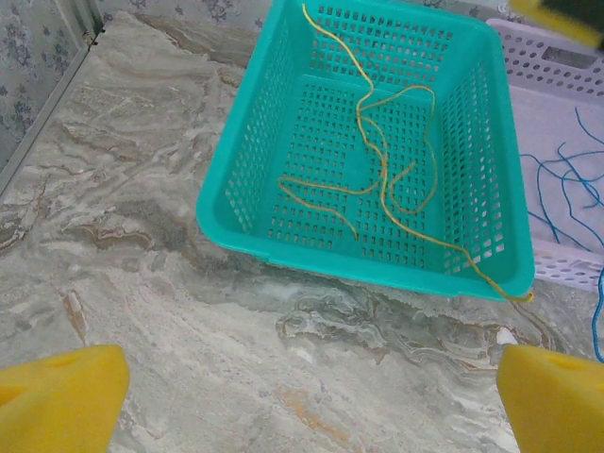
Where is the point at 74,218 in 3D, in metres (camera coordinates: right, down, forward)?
(-0.237, -0.009, 0.374)

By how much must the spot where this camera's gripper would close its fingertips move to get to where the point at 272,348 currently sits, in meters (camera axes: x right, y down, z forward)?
(-0.032, 0.075, 0.242)

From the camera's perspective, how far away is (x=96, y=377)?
82 mm

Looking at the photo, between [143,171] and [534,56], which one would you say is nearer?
[143,171]

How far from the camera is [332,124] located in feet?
1.54

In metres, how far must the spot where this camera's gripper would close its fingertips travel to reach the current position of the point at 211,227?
0.19

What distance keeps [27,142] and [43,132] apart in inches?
0.97

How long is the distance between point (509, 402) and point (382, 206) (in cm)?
33.2

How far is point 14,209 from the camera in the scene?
1.222 ft

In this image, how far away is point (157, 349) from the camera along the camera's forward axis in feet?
1.06

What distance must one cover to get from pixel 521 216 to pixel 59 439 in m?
0.33

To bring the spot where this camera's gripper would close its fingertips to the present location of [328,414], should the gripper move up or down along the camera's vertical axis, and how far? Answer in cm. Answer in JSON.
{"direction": "down", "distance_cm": 12.5}

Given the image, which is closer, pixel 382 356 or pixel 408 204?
pixel 382 356

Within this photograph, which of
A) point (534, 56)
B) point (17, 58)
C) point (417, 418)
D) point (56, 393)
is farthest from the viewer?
point (534, 56)

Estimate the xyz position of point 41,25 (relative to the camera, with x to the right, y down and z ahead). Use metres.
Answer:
(-0.345, -0.262, 0.477)

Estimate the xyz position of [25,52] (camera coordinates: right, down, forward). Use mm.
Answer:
(-350, -217, 456)

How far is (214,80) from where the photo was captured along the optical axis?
1.603 feet

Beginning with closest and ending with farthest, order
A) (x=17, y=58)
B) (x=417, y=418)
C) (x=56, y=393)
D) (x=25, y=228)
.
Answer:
(x=56, y=393)
(x=417, y=418)
(x=25, y=228)
(x=17, y=58)

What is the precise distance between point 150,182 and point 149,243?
0.247 feet

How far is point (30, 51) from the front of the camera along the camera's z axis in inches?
18.28

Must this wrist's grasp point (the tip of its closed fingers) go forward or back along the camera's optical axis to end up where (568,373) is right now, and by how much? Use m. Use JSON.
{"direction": "back", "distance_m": 0.019}

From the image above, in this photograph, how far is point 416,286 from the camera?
264 millimetres

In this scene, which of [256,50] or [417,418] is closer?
[417,418]

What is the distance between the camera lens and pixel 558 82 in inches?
20.62

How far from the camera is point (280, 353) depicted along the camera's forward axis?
333 millimetres

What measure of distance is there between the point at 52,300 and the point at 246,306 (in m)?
0.18

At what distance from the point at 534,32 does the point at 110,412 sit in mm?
601
